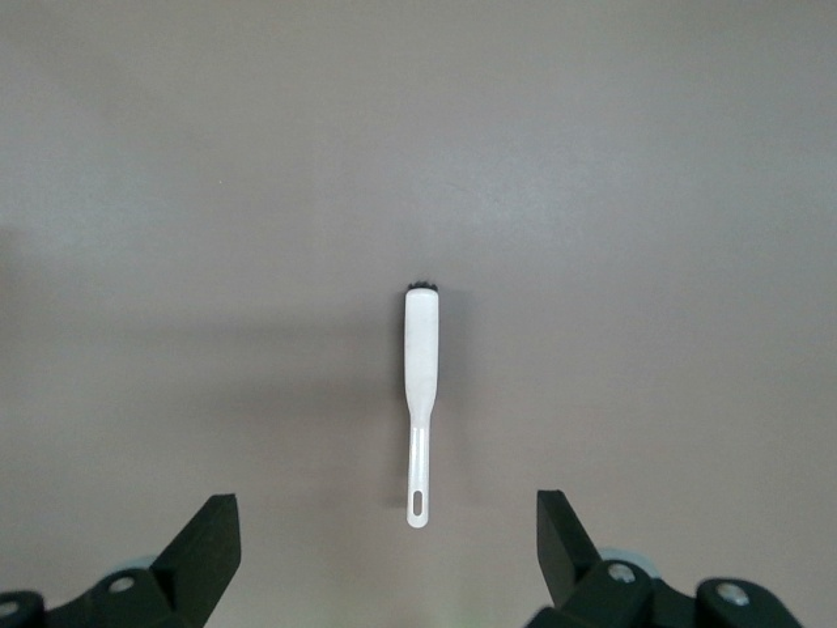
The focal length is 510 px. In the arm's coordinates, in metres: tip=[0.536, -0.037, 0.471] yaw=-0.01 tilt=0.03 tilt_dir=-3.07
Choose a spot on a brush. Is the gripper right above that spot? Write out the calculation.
Brush: pixel (420, 353)
Where the gripper would land: (420, 323)
Error right in the image ≈ 0.000 m
Error up in the image ≈ -0.036 m
Image right, in the arm's axes = (cos(yaw), sin(yaw)) = (cos(-0.01), sin(-0.01)) = (1.000, -0.010)
Image up, in the arm's axes = (-sin(yaw), cos(yaw)) = (0.010, 1.000)
Move = error right × image right + error up × image up = 0.000 × (1.000, -0.010) + (-0.036) × (0.010, 1.000) = (0.000, -0.036) m
New position = tip + move = (0.536, -0.037) + (0.000, -0.036) = (0.536, -0.073) m
Length of the move = √(0.000² + (-0.036)²) = 0.036 m
Lined up (within 0.02 m)? 0.036 ≥ 0.02, so no
